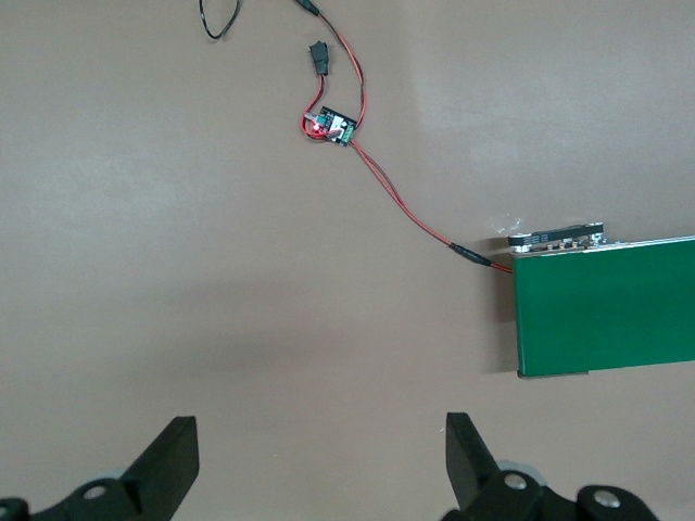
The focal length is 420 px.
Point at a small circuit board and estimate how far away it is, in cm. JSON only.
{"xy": [331, 122], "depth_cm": 53.6}
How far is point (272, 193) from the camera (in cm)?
56.4
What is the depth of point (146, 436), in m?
0.63
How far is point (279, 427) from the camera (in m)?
0.62
